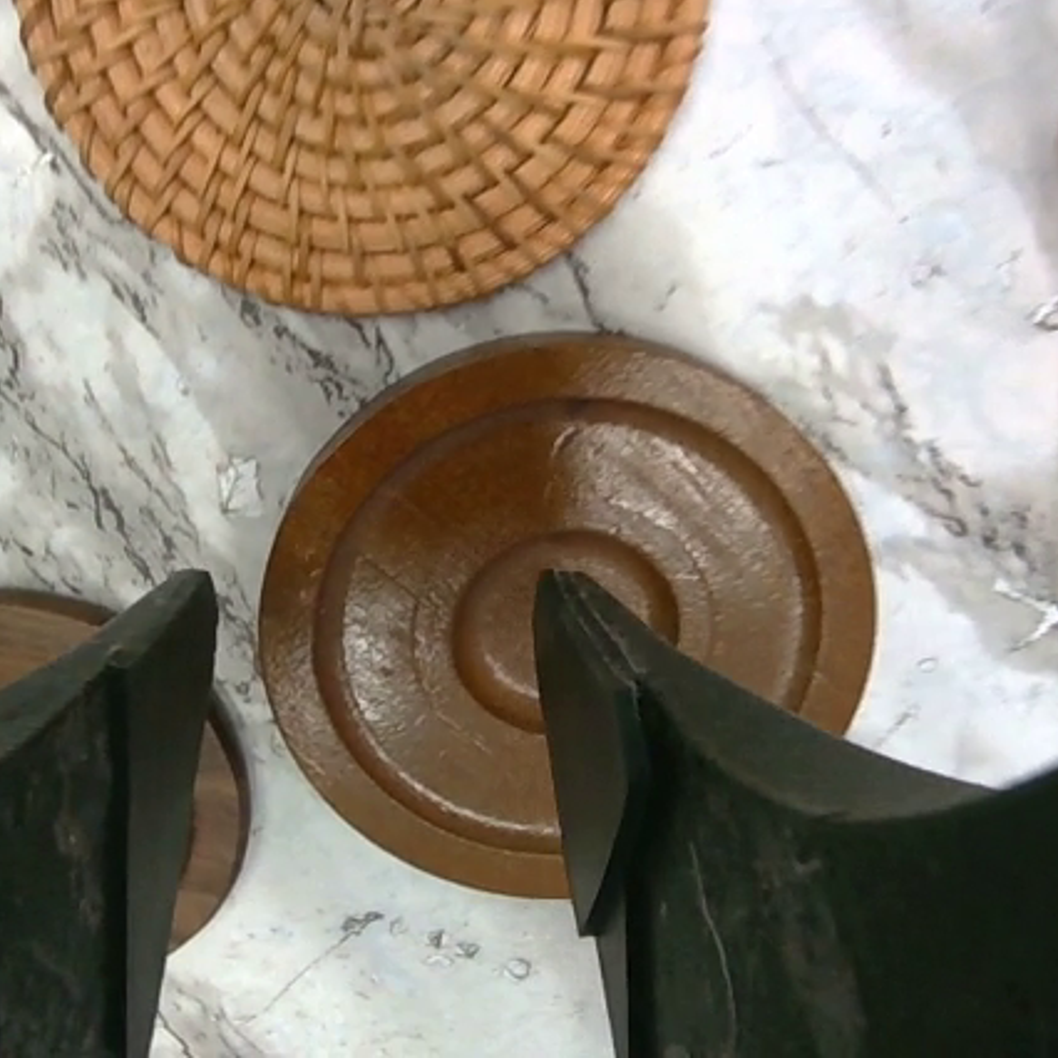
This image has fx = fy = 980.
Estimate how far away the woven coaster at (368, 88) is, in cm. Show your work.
Physical size ~ 9.9 cm
Opposite edges: (45, 89), (684, 89)
Size in the image = 684 - 45 = 639 px
Distance from the camera = focal length * physical size / size in the image = 980 * 9.9 / 639 = 15.2 cm
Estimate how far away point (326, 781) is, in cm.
18.3
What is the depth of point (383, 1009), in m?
0.213
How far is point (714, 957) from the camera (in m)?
0.068
